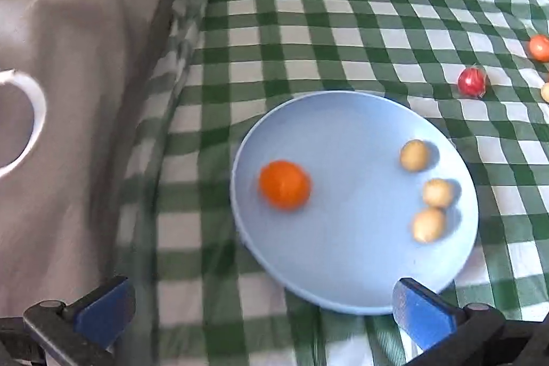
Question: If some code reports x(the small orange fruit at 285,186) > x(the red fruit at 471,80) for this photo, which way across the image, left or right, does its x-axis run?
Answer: Left

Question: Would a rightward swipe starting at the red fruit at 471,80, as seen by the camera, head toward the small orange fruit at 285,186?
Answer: No

